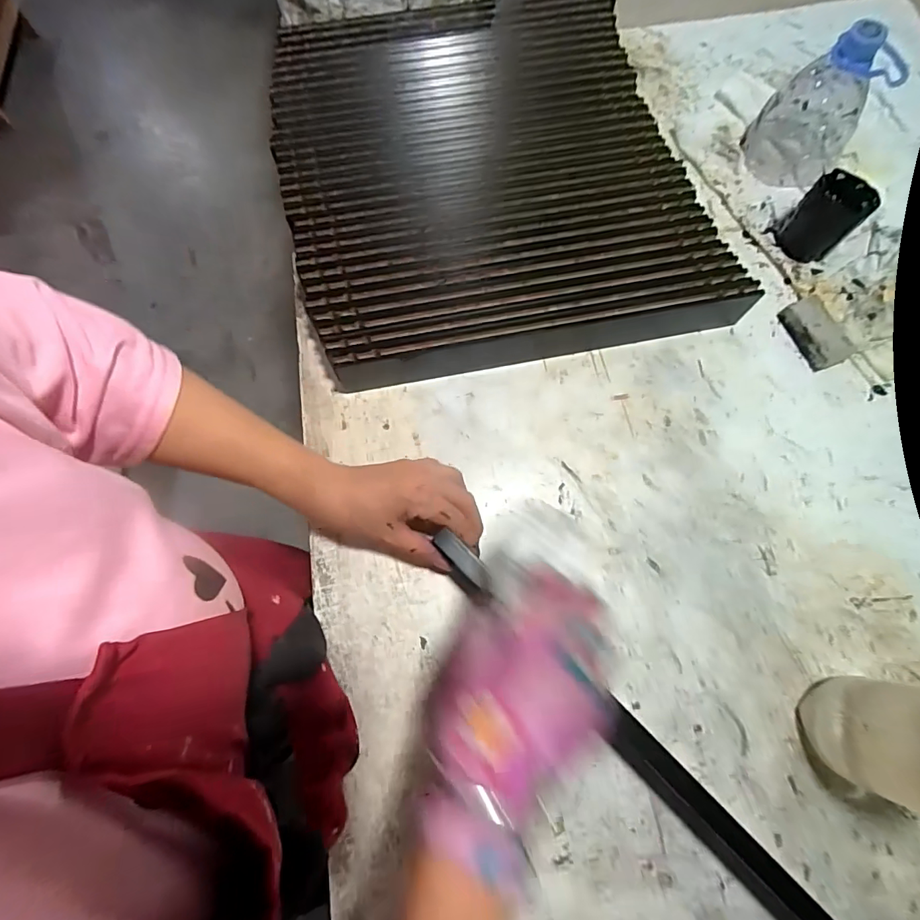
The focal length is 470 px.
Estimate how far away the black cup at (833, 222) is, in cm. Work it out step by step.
Opposite edges: (784, 254), (863, 179)
Actual size: about 11.1 cm
Apparent size = sqrt((863 - 784)^2 + (254 - 179)^2) = 109 px
Depth = focal length * actual size / apparent size = 470 * 11.1 / 109 = 47.9 cm
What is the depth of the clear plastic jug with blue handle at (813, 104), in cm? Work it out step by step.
Opposite edges: (883, 23), (761, 182)
Actual size: about 20.6 cm
Apparent size = sqrt((883 - 761)^2 + (182 - 23)^2) = 200 px
Depth = focal length * actual size / apparent size = 470 * 20.6 / 200 = 48.4 cm
